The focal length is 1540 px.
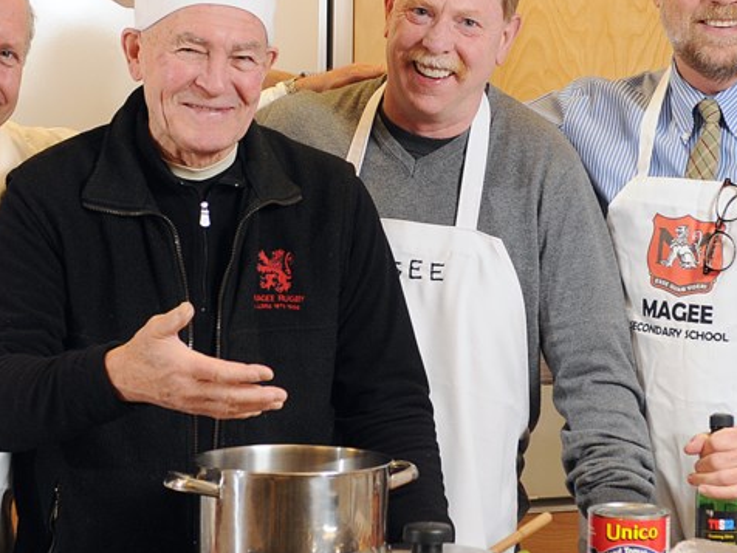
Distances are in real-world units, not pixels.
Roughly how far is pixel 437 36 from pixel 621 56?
116 centimetres

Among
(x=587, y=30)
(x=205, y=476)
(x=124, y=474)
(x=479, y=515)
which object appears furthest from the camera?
(x=587, y=30)

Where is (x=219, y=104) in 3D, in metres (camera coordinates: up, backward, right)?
(0.19, -1.68, -0.16)

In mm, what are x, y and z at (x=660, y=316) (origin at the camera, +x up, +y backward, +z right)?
(-55, -2099, 396)

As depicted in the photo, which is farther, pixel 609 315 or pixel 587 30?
pixel 587 30

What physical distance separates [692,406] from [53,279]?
0.89m

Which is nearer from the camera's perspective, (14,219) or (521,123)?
(14,219)

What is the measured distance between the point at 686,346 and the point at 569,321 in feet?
0.60

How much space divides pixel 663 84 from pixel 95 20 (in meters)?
1.18

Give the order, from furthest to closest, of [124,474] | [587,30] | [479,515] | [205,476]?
[587,30], [479,515], [124,474], [205,476]

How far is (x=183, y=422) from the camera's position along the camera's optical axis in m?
1.67

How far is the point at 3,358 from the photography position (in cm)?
156

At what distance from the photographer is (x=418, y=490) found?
1705 mm

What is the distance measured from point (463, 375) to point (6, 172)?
64 cm

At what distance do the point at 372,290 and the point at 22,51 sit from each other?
19.7 inches

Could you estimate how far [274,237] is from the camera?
174 cm

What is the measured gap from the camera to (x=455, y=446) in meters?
2.01

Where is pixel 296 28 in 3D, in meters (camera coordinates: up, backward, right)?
(0.48, -2.96, -0.14)

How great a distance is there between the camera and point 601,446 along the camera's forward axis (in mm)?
1933

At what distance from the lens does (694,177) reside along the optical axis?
215cm

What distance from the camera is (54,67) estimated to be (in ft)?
9.45

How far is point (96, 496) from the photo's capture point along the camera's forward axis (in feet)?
5.45
